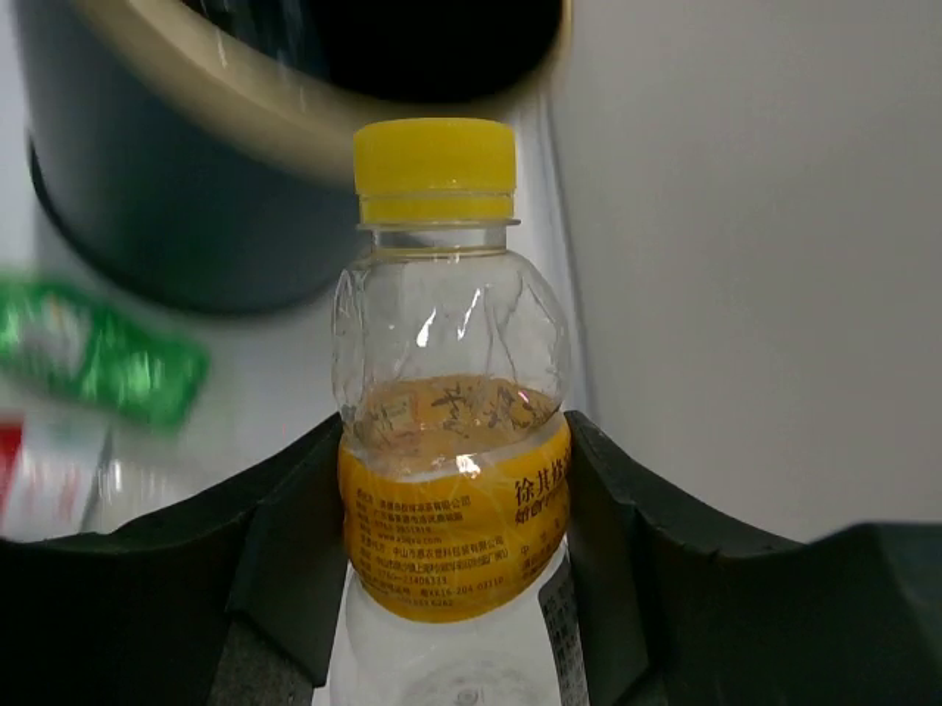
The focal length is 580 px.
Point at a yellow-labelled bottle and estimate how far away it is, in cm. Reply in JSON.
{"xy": [452, 341], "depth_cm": 10.6}
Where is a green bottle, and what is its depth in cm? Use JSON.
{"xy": [66, 341], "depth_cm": 31.1}
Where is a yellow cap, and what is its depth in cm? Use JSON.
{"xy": [427, 169], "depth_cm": 9.8}
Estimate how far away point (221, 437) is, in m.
0.40
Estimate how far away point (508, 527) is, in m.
0.10
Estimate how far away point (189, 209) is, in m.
0.25
